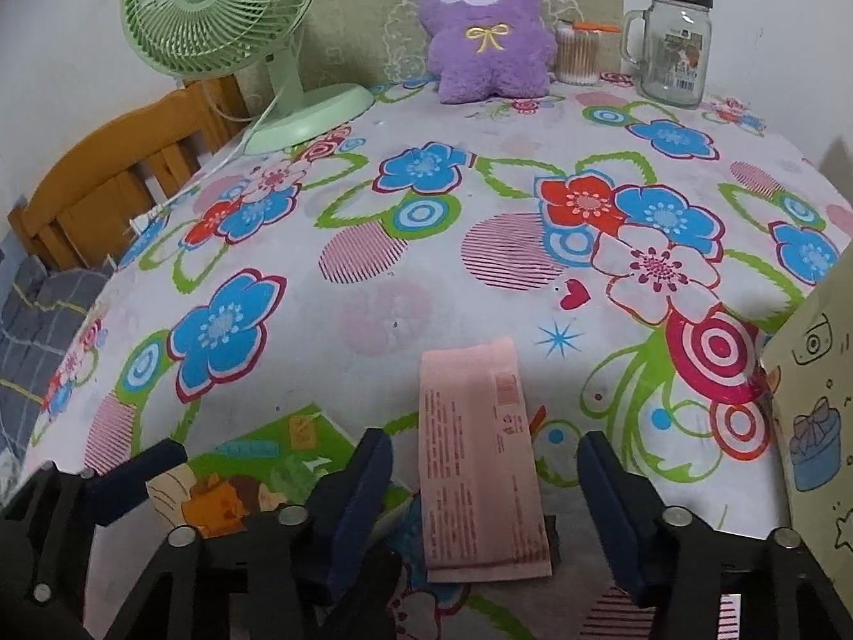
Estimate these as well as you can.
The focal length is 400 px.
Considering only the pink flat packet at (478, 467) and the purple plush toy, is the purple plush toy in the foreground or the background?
The background.
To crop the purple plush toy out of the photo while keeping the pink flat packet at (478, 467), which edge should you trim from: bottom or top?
Top.
